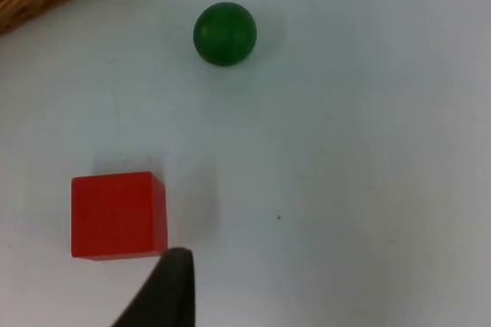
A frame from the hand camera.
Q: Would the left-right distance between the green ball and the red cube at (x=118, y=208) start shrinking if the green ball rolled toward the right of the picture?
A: No.
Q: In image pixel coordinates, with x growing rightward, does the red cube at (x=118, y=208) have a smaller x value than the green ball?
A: Yes.
